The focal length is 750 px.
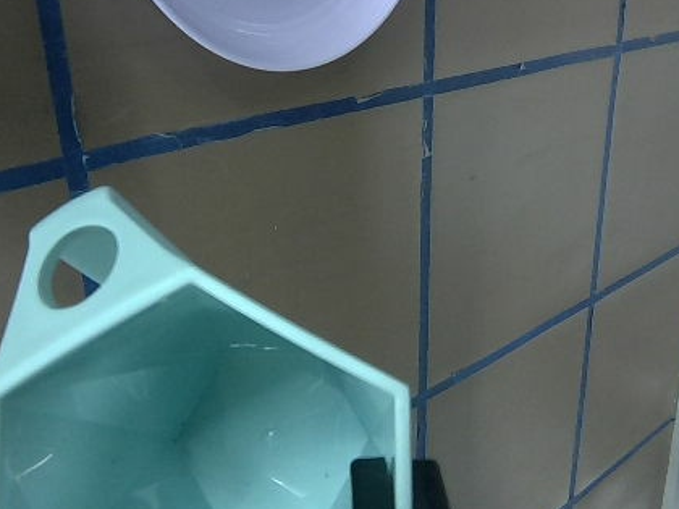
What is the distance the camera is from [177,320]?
171mm

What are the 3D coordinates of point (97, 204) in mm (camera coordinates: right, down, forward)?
(-59, -12, 182)

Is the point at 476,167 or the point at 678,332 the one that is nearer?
the point at 476,167

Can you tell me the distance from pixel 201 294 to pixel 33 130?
0.207 m

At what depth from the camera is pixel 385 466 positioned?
0.500ft

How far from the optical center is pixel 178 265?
15.3cm

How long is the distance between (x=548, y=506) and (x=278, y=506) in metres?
0.646

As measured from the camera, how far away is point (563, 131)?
2.009 feet

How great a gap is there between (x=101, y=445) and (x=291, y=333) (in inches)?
2.65

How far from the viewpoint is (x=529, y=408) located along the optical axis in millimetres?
702

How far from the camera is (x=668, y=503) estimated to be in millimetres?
1023

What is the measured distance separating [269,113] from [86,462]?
26.4 cm

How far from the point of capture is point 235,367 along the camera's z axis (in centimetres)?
22.7

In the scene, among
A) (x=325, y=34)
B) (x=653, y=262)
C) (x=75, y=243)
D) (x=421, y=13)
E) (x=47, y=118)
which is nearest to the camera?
(x=75, y=243)

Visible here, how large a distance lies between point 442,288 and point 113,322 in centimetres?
42.7

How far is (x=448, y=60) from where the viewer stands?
49.6cm

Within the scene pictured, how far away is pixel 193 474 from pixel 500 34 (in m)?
0.407

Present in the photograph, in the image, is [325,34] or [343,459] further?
[325,34]

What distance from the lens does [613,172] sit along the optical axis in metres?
0.688

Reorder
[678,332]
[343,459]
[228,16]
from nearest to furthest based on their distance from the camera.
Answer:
[343,459]
[228,16]
[678,332]

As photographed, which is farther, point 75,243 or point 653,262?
point 653,262

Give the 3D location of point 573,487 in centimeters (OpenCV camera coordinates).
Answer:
(25.4, 25.3, 82.1)

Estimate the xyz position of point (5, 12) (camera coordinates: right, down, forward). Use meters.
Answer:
(-0.137, -0.099, 0.304)
